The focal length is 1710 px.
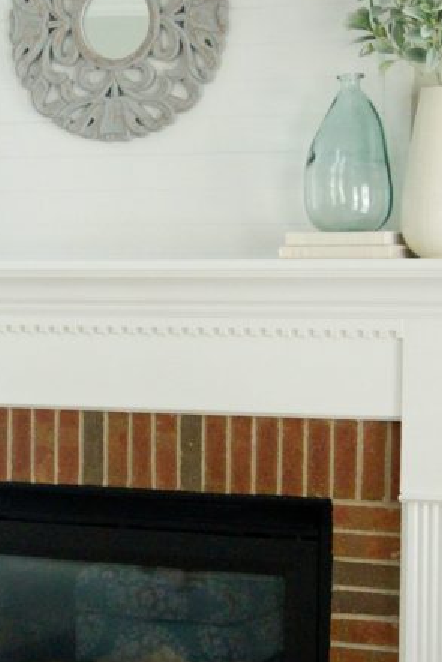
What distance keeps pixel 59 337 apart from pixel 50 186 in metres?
0.37

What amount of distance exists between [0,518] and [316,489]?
31.7 inches

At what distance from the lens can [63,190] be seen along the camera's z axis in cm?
396

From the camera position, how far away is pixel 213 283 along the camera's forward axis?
3.65 m

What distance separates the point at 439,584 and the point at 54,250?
1.17m

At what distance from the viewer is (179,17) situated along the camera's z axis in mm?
3835

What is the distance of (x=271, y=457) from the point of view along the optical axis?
3.71 metres

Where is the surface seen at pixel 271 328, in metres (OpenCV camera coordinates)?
(0.11, 0.00, 3.66)

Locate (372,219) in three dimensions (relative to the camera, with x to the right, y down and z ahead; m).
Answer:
(0.32, -0.23, 3.61)

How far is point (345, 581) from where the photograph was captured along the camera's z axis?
3675mm

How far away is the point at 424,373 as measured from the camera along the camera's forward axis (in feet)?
11.7

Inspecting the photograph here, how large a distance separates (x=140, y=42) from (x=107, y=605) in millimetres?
1304

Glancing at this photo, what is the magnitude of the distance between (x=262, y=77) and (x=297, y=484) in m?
0.90

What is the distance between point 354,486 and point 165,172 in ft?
2.72

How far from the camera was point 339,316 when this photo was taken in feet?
11.9

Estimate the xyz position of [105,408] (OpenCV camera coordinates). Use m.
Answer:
(-0.26, 0.17, 3.83)

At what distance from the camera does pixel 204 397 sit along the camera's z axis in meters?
3.74

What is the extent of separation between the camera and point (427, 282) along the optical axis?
11.6ft
